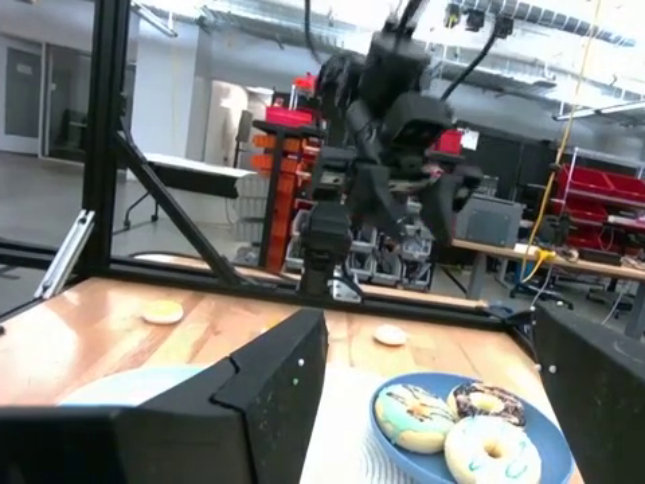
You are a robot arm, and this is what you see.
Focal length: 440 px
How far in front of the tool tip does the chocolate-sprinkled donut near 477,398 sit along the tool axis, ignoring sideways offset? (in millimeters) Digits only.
280

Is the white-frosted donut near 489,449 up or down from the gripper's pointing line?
down

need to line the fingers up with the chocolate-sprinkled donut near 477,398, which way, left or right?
right

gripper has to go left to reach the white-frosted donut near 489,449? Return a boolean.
False

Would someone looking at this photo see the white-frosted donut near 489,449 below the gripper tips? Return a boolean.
True

